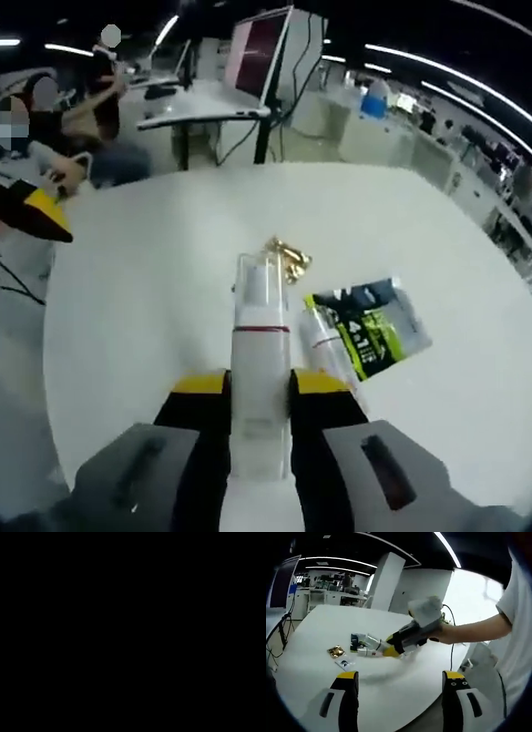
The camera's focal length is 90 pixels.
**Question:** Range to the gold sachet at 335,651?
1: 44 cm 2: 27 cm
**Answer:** 2: 27 cm

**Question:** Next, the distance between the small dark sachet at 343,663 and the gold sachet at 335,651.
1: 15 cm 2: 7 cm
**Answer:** 2: 7 cm

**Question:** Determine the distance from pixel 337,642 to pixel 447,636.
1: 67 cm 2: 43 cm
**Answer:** 2: 43 cm

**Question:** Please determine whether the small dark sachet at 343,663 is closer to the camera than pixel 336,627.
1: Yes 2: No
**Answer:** 1: Yes

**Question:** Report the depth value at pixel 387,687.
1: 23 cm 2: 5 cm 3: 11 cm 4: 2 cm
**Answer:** 1: 23 cm

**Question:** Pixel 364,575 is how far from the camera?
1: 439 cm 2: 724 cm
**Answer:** 1: 439 cm

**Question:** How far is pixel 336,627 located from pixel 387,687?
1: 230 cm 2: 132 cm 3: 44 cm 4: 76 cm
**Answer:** 3: 44 cm

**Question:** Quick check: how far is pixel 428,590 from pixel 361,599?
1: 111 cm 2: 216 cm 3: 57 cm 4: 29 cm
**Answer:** 2: 216 cm

